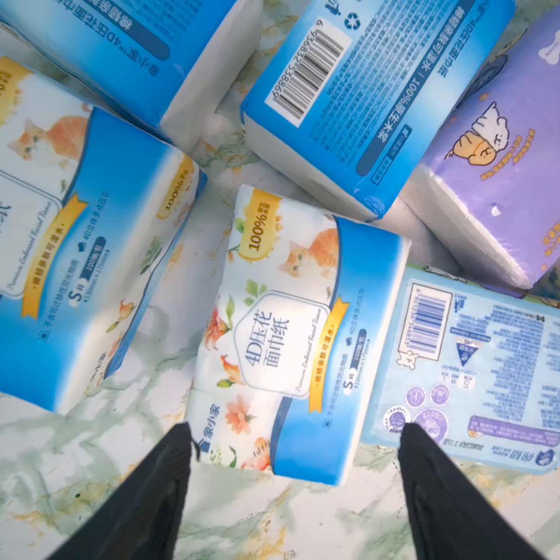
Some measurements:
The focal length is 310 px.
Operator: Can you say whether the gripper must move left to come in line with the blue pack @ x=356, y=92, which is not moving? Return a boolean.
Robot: false
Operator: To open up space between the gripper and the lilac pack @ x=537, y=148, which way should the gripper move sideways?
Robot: left
